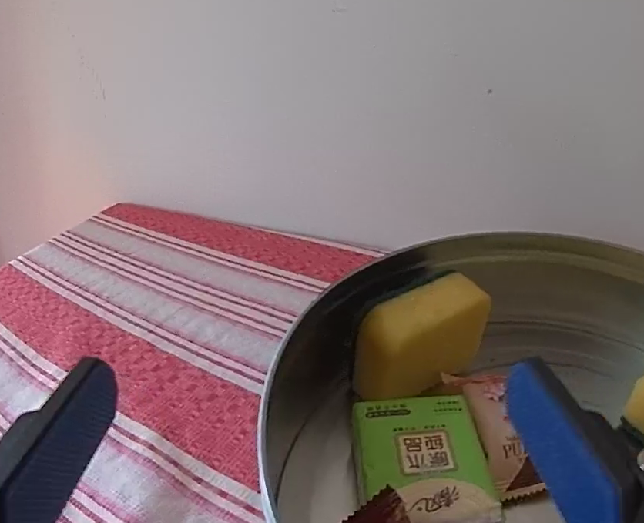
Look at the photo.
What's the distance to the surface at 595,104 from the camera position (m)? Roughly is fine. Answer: 0.28 m
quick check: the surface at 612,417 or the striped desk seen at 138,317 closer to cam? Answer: The surface at 612,417
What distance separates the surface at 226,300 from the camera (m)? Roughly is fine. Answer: 0.32 m
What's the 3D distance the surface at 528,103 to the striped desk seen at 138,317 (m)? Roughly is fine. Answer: 0.31 m
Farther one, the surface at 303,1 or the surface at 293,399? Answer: The surface at 303,1
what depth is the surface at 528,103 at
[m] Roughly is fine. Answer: 0.30 m
